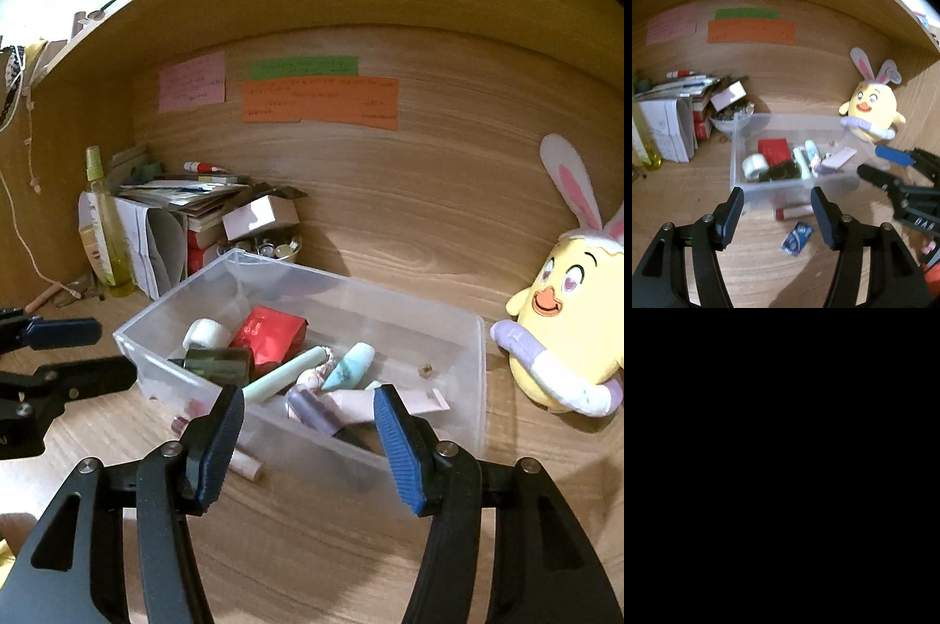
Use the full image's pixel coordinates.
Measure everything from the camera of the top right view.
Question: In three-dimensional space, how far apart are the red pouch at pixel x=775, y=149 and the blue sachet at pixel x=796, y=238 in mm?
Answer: 159

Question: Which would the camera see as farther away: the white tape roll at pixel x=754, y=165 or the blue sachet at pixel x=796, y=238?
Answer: white tape roll

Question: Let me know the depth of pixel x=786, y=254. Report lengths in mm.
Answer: 162

